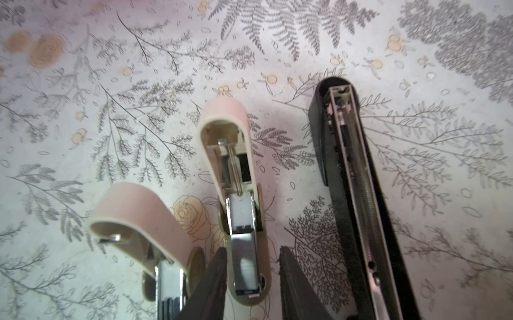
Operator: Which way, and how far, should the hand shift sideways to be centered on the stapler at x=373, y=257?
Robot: Best guess: 6.4 cm right.
